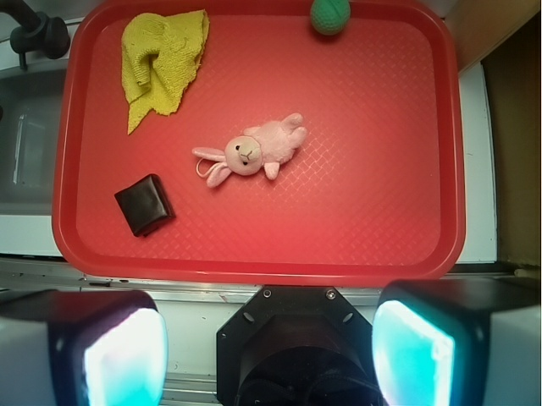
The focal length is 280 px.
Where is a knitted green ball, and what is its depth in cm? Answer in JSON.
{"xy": [329, 15], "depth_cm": 26.3}
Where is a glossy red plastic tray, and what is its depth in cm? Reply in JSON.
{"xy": [373, 168], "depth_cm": 28.4}
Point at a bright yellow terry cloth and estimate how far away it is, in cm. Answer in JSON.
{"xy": [163, 52], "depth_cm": 27.4}
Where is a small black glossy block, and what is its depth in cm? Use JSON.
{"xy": [145, 205], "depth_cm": 26.0}
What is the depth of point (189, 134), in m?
0.290
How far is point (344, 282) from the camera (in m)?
0.263
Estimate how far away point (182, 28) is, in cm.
28.7
